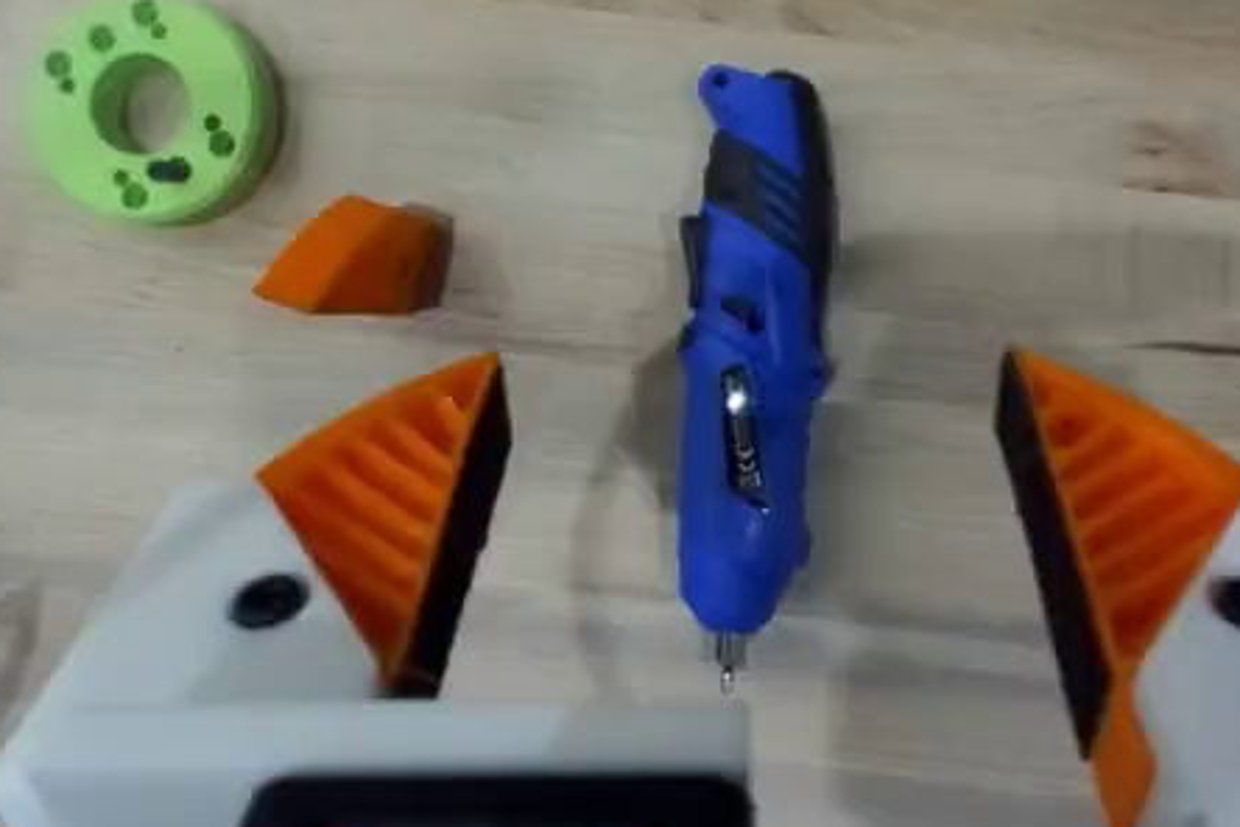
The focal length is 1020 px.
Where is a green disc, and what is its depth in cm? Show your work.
Position in the image: (146, 32)
Edge pixels: (29, 107), (277, 107)
Span in pixels = 277 - 29 = 248 px
True span ~ 9.2 cm
Distance = focal length * true span / span in pixels = 1020 * 9.2 / 248 = 37.8 cm
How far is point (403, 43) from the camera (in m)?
0.401
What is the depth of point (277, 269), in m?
0.321
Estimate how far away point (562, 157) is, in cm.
39.9
